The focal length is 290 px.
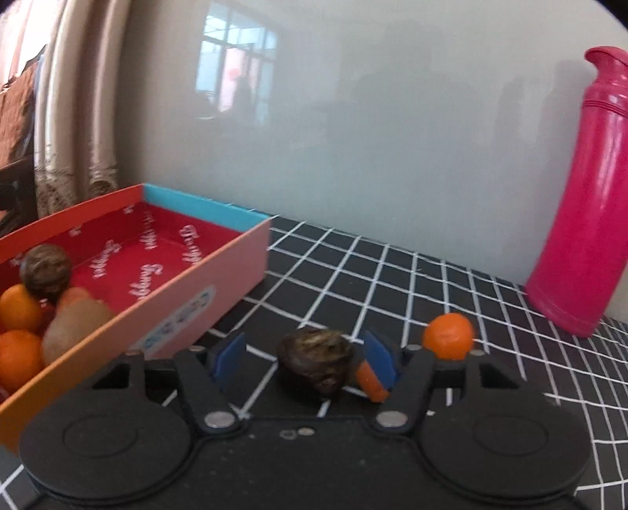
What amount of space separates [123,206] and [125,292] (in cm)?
11.2

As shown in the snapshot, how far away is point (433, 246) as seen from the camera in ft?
1.319

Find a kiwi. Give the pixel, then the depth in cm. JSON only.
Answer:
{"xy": [77, 330], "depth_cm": 11.0}

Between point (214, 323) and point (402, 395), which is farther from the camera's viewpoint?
point (214, 323)

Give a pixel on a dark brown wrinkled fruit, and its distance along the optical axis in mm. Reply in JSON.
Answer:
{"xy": [316, 363], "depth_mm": 157}

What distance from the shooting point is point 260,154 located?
1.438 ft

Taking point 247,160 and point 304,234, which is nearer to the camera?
point 304,234

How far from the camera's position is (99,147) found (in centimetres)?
44.4

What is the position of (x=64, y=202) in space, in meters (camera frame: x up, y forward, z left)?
(0.133, 0.439, 0.505)

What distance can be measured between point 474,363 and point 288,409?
11.3cm

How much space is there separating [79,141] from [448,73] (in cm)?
67.8

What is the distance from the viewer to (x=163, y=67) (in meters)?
0.423

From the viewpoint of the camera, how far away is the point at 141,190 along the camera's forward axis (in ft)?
0.927

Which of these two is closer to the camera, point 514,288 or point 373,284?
point 373,284

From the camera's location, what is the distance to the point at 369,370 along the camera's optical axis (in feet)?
0.520

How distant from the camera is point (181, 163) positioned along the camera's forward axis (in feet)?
1.620

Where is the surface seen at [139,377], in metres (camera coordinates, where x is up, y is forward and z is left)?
(-0.032, 0.069, 0.048)

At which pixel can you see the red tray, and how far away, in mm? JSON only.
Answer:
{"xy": [177, 283], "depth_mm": 144}

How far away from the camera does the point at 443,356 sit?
0.182 meters

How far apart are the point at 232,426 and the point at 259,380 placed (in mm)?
123
